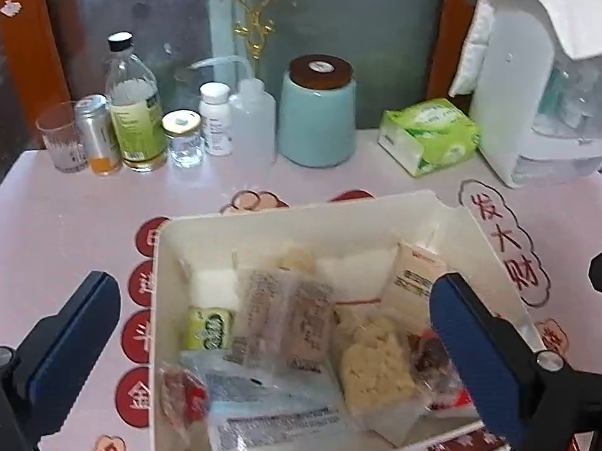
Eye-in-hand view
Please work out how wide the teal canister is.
103 mm

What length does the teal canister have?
157 mm

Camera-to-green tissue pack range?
511 mm

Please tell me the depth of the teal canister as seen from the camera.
485 mm

